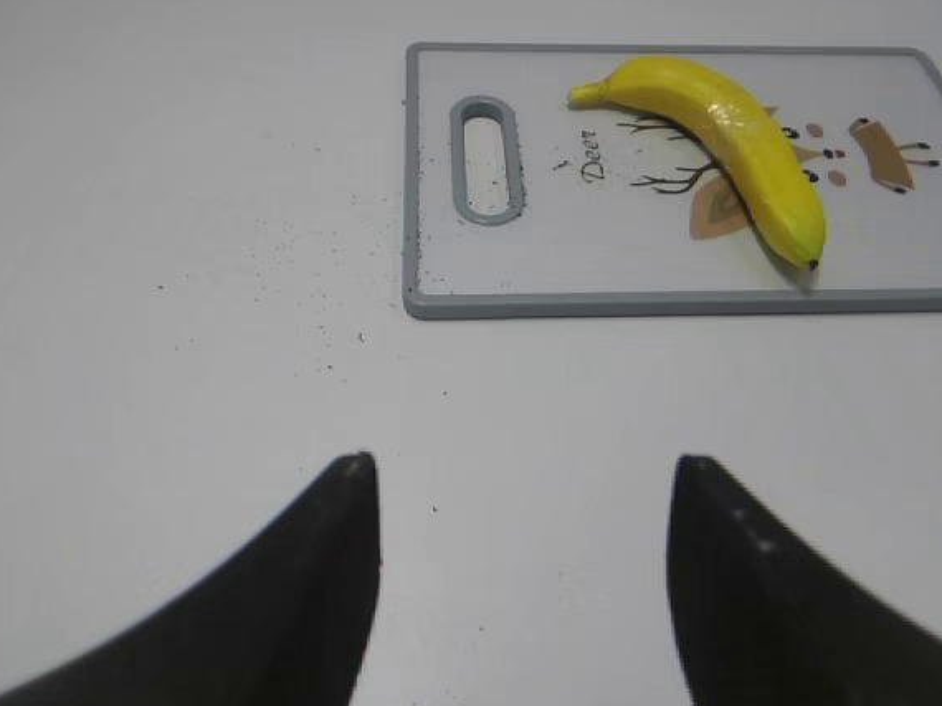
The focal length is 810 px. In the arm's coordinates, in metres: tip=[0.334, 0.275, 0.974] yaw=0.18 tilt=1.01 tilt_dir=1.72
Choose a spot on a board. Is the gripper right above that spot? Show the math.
Board: at (432, 176)
Where the gripper would land: below the picture
Error right in the picture ≈ -0.039 m
Error up in the picture ≈ 0.297 m
Picture right, in the arm's axes = (cos(yaw), sin(yaw)) = (cos(0.18), sin(0.18)) = (0.984, 0.179)
Picture up, in the arm's axes = (-sin(yaw), cos(yaw)) = (-0.179, 0.984)
Move = error right × picture right + error up × picture up = -0.039 × (0.984, 0.179) + 0.297 × (-0.179, 0.984) = (-0.092, 0.285) m
New position = tip + move = (0.334, 0.275) + (-0.092, 0.285) = (0.242, 0.560) m
Distance to move = √((-0.092)² + 0.285²) = 0.299 m
Lined up (within 0.02 m)? 0.299 ≥ 0.02, so no
